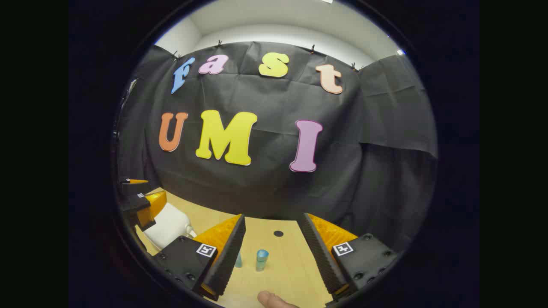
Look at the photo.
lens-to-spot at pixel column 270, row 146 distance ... 0.75 m
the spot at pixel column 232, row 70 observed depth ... 0.70 m
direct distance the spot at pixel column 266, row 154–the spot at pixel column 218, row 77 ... 0.68 m
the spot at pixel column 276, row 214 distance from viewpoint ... 0.81 m
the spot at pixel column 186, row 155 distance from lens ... 0.74 m
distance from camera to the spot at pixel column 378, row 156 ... 0.74 m
